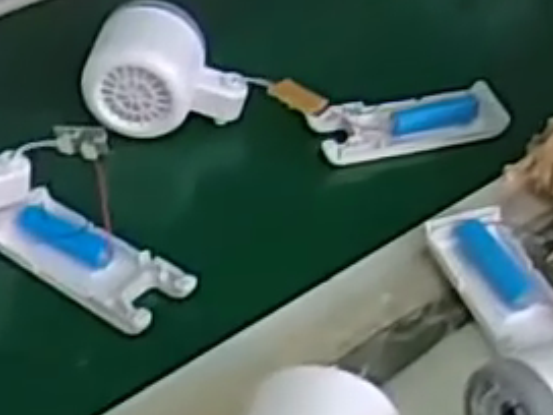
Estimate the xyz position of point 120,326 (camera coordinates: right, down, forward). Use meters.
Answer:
(-0.069, 0.053, 0.525)

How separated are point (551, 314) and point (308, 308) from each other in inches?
4.27

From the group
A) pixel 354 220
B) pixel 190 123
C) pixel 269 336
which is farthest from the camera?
pixel 190 123

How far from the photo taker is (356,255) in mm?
561

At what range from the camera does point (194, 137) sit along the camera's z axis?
659 mm

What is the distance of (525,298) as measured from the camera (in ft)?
1.73

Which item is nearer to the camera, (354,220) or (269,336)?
(269,336)

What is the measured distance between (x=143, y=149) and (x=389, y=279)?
187 mm

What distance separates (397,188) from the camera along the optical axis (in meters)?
0.60

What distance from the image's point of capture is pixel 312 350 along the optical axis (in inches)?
20.33

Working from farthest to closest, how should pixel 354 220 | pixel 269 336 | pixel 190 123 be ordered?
pixel 190 123
pixel 354 220
pixel 269 336

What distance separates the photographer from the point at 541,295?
52.7 centimetres

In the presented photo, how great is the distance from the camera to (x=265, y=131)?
0.64 meters

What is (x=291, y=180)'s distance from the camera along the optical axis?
2.017 ft

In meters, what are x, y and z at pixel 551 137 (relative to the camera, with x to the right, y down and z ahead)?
(0.129, -0.033, 0.552)

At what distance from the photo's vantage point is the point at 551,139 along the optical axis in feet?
1.81

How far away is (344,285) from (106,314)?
0.11m

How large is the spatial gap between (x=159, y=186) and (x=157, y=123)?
53 mm

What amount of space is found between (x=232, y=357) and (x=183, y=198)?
169mm

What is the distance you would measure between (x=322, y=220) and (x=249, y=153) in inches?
3.10

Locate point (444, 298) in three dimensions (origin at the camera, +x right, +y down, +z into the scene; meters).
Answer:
(0.076, 0.041, 0.536)

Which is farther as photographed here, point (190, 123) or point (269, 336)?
point (190, 123)
